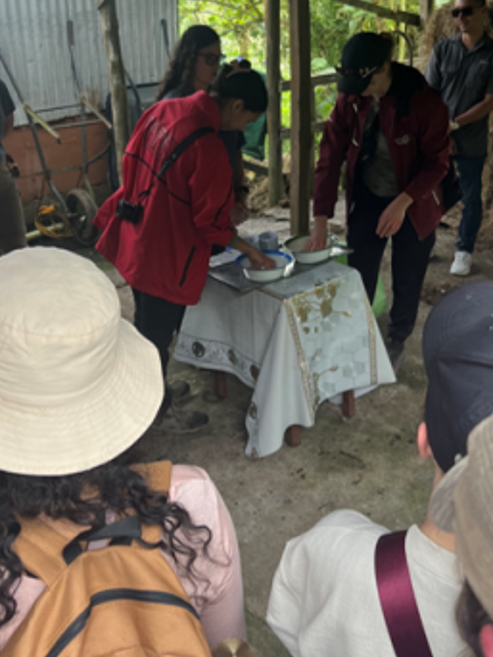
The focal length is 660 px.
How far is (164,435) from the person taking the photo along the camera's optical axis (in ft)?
12.1

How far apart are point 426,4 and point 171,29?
279cm

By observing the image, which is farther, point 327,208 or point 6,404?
point 327,208

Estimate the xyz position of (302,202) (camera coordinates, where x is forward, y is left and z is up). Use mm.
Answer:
(4592, -394, 894)

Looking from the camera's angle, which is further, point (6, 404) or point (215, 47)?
point (215, 47)

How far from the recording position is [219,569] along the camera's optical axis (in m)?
1.32

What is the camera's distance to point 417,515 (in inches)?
123

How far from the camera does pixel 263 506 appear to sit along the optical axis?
127 inches

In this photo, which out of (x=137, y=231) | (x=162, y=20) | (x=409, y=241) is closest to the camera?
(x=137, y=231)

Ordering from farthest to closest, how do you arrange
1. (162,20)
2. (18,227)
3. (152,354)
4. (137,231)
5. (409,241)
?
(162,20)
(18,227)
(409,241)
(137,231)
(152,354)

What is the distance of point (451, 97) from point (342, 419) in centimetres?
300

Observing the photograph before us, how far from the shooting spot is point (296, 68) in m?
4.15

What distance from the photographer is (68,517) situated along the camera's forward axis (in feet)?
3.69

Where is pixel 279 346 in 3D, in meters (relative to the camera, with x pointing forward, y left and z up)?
(3.32, -0.17, -0.08)

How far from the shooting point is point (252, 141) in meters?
7.03

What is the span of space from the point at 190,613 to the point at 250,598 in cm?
179

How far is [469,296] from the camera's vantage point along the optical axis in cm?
141

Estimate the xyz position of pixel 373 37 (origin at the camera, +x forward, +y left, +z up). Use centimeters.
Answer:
(330, -66, 152)

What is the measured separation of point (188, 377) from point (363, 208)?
5.00 feet

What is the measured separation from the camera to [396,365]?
4205 millimetres

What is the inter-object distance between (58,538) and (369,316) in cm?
272

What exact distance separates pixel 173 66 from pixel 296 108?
108 centimetres

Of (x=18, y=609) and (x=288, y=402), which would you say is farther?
(x=288, y=402)
